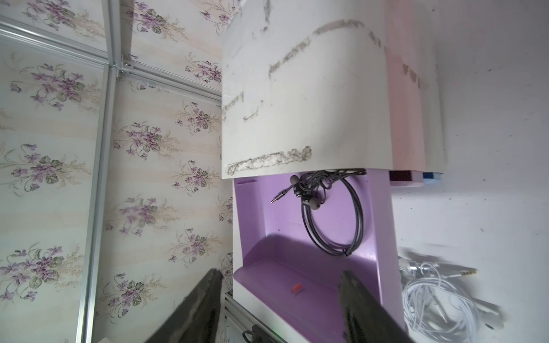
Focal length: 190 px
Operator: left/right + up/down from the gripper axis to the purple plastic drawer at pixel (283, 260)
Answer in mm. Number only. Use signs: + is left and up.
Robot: -8, -132
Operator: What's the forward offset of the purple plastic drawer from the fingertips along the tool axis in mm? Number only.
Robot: 122
